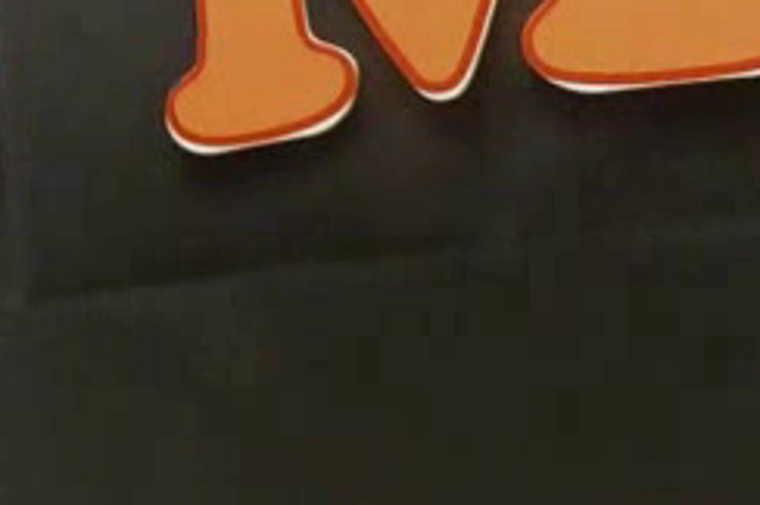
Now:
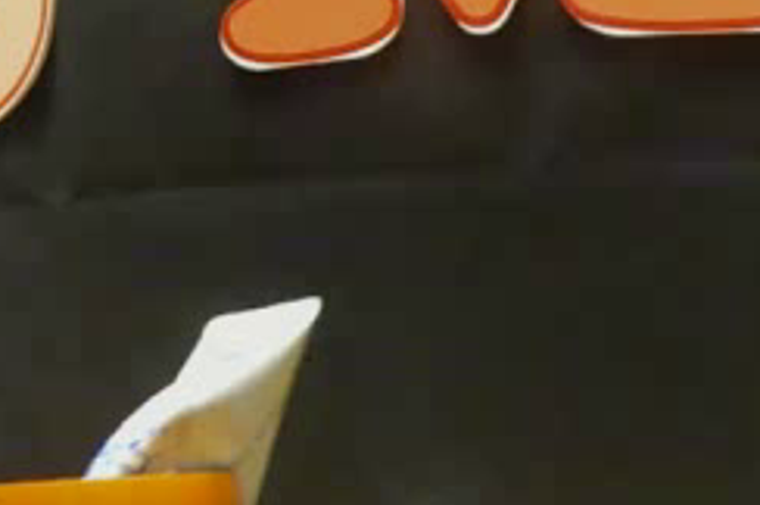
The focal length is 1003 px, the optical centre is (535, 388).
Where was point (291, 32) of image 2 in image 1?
[240, 110]
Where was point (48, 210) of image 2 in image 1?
[2, 314]
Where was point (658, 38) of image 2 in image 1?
[634, 91]
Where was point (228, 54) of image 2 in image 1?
[177, 138]
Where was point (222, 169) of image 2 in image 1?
[179, 263]
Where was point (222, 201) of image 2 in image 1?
[182, 296]
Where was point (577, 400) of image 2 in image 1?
[576, 486]
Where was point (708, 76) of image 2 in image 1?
[691, 127]
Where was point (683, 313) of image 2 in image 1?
[683, 385]
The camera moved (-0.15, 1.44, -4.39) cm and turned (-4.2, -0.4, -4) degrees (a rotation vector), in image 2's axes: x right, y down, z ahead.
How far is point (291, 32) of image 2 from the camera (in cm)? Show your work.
In image 1: (240, 110)
Lens distortion: too large to triangulate
Depth ≈ 60.7 cm
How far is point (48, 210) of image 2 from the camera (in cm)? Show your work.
In image 1: (2, 314)
Lens distortion: too large to triangulate
Depth ≈ 69.8 cm
